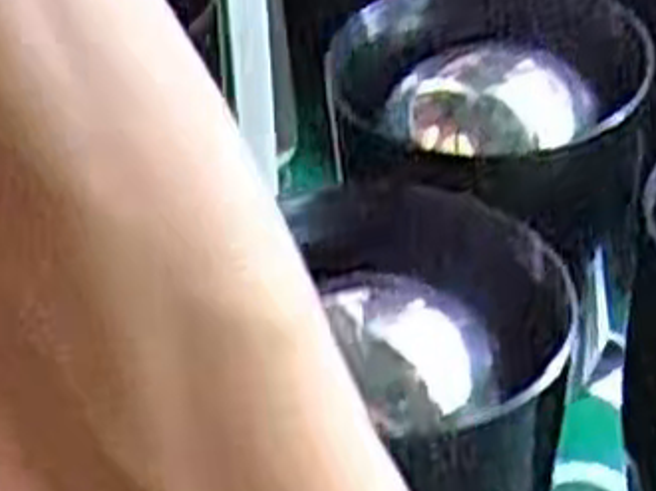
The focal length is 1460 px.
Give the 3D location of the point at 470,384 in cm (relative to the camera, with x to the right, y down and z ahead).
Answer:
(4.8, 4.7, 48.9)

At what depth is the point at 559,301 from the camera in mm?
467

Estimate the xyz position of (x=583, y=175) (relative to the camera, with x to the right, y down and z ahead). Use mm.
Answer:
(100, -27, 569)

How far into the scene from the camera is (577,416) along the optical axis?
27.38 inches

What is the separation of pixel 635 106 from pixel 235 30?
0.628 feet

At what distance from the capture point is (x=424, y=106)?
0.611m

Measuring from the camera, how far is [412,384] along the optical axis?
1.585 feet

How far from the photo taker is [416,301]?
0.493m

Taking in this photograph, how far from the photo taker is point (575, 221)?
0.581 metres

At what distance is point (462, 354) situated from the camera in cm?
48.8

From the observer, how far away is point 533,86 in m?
0.605

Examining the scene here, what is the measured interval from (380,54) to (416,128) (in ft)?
0.231

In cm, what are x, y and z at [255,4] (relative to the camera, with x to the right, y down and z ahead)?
(-3.3, -11.2, 69.7)

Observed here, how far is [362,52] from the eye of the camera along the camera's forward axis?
0.658 meters

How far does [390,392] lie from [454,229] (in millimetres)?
79
